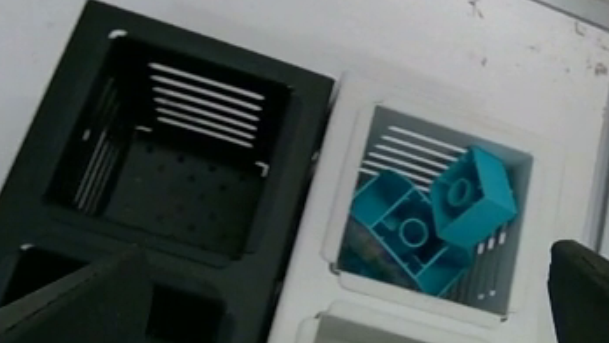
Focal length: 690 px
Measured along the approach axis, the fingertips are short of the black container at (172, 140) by 0.174 m.
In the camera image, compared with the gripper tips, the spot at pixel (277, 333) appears lower.
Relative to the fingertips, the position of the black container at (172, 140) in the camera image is higher.
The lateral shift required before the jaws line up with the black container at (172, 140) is 0.103 m left.
